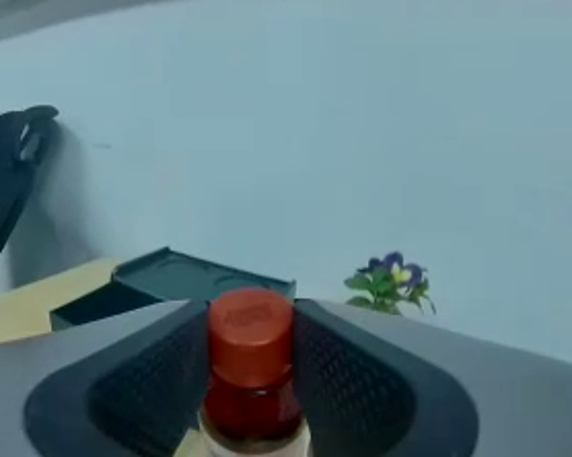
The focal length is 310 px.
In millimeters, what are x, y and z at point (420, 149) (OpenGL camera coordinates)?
(226, 123, -489)

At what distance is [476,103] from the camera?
1.480ft

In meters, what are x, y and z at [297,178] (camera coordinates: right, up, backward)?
(0.021, 0.088, -0.548)

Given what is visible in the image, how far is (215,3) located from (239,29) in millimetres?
92

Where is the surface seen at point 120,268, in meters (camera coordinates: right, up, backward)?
(-0.242, -0.068, -0.433)

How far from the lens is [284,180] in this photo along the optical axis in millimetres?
555

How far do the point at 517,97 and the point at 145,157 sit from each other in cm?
72.9

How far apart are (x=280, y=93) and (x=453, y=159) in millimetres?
320

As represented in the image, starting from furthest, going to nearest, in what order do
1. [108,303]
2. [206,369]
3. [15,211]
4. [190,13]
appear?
[190,13]
[15,211]
[108,303]
[206,369]

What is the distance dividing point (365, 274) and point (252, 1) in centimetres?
53.3

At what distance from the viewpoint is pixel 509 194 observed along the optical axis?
0.470 meters

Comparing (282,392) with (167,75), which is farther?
(167,75)

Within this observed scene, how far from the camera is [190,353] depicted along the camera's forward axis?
104mm

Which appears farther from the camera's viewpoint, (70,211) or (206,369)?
(70,211)

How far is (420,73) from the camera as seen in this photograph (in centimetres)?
46.0

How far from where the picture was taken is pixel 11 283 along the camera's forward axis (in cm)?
87.0

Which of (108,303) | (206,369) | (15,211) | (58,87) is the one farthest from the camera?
(58,87)

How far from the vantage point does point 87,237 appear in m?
0.713

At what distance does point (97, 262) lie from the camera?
1.931 feet

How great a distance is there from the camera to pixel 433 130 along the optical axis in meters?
0.478

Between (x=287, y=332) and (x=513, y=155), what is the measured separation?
0.529m

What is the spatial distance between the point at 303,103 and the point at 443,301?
1.388 ft
